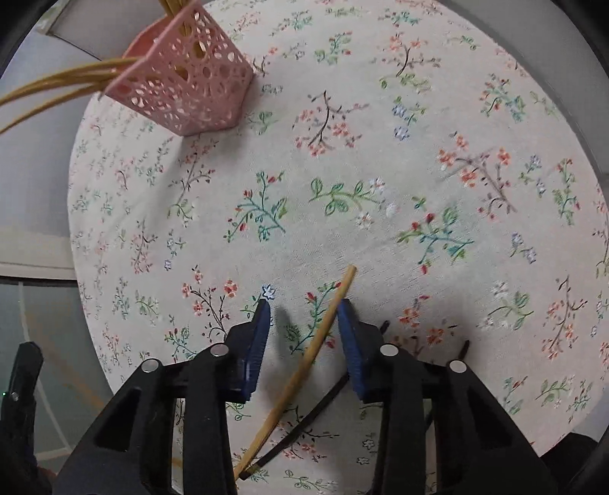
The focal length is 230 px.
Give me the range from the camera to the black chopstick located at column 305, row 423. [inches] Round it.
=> About 5 inches
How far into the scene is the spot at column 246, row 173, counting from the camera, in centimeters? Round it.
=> About 16 centimeters
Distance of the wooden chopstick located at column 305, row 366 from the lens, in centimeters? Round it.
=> About 13 centimeters
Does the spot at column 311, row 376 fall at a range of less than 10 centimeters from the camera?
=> No
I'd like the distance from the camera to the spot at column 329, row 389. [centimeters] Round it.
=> About 12 centimeters
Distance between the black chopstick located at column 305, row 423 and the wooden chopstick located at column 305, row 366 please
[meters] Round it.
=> About 0.05 meters
